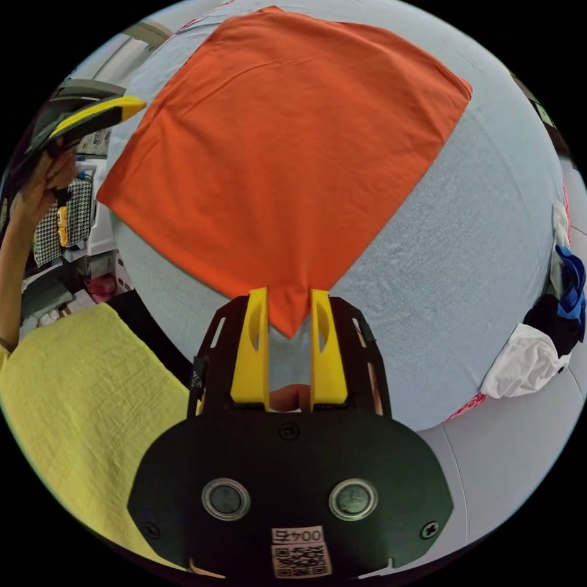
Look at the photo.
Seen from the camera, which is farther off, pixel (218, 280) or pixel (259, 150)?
pixel (218, 280)

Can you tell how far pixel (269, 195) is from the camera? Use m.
0.210 metres

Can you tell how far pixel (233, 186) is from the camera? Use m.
0.206 metres

